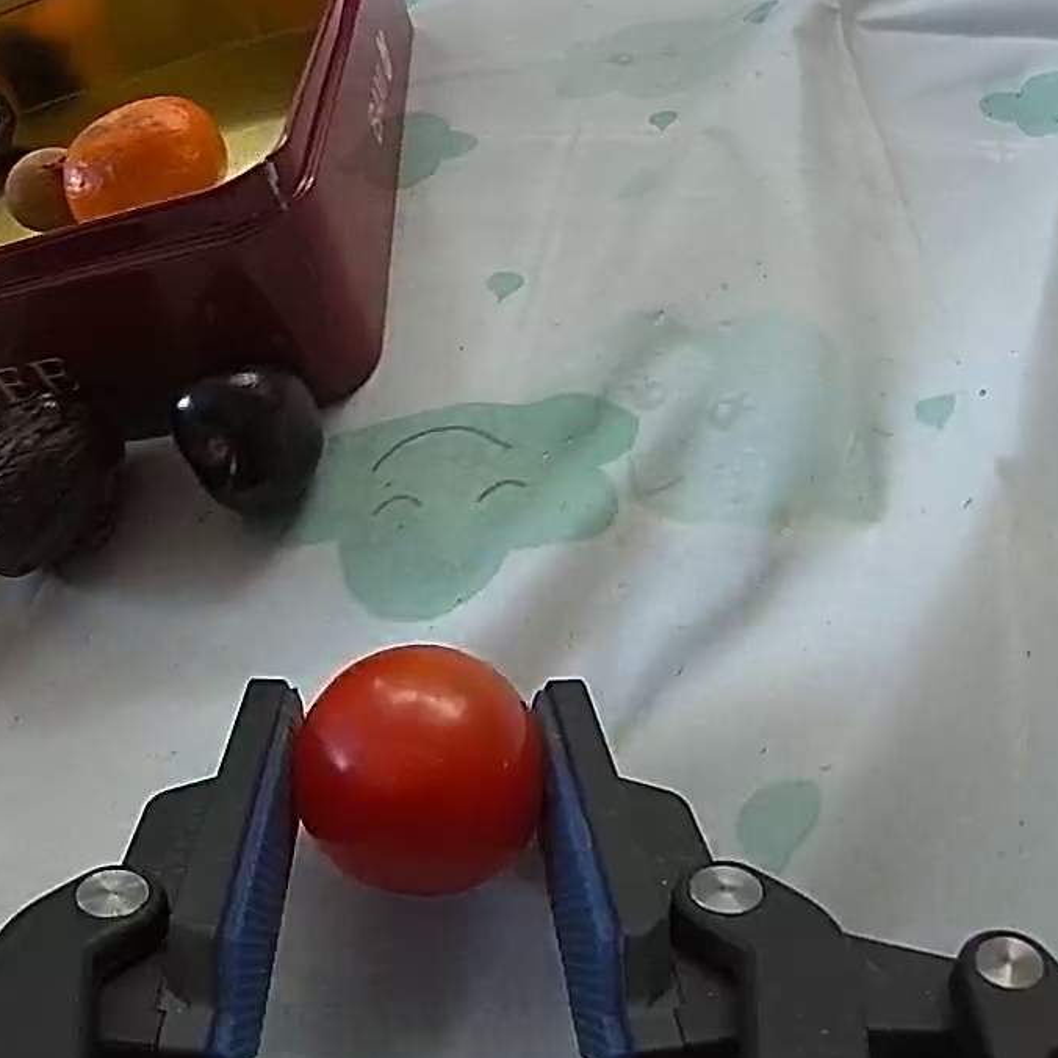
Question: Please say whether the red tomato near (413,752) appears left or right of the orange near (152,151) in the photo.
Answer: right

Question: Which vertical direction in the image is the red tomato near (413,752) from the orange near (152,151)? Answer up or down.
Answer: down

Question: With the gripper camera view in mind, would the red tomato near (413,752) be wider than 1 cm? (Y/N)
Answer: Y

